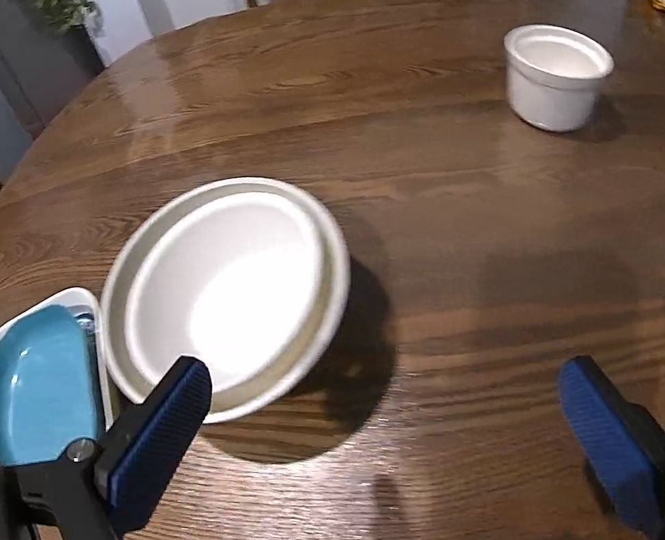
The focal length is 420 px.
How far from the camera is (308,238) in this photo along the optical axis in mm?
188

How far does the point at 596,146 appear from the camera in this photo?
0.26m

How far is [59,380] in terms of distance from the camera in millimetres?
233

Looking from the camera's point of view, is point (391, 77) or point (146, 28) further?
point (146, 28)

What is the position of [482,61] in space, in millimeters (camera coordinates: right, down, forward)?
(138, -197, 341)

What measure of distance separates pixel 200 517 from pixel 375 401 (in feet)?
0.38

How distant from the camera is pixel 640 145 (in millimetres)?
253

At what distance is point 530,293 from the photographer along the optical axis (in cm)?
21.5

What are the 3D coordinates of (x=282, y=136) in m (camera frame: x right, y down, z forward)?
(-0.043, -0.109, 0.330)

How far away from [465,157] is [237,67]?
0.28 metres

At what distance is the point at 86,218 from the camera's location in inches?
13.07

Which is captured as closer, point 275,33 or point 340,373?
point 340,373

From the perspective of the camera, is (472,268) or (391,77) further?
(391,77)

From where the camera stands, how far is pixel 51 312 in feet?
0.79

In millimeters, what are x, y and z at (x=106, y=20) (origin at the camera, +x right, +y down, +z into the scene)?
(-749, -756, 1011)

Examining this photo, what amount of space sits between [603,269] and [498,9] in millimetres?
369

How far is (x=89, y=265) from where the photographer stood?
0.30 meters

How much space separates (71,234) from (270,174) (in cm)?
19.8

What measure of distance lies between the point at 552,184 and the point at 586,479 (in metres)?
0.19

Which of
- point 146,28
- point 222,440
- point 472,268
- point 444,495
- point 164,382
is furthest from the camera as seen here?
point 146,28

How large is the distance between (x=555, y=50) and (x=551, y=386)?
256 mm

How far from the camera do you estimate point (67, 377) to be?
9.12 inches

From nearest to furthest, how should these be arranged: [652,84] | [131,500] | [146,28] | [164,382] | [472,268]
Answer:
[131,500]
[164,382]
[472,268]
[652,84]
[146,28]
